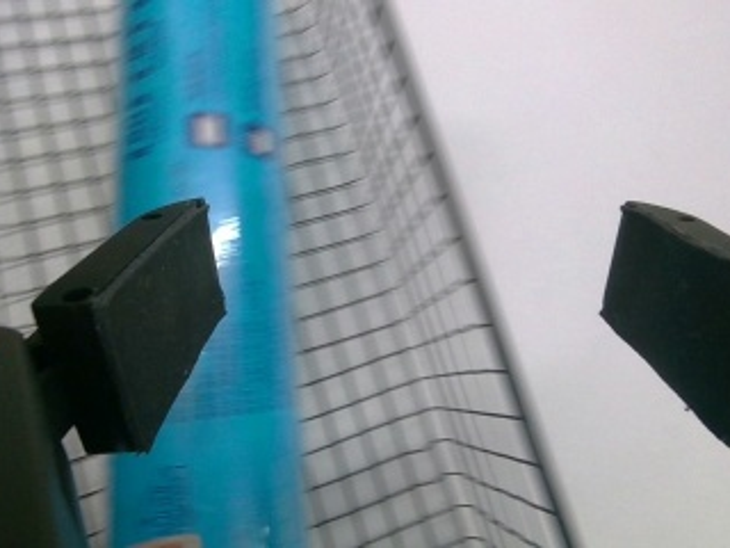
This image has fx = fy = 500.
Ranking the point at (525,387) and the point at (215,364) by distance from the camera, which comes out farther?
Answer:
point at (525,387)
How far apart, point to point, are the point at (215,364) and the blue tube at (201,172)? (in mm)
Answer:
58
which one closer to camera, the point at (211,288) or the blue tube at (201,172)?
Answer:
point at (211,288)
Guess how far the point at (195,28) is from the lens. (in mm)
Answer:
163
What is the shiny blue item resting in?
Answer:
It is in a wire mesh basket.
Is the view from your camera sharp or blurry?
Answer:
It is rather blurry, especially on the packaged item below the gripper.
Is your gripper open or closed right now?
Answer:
It is open.
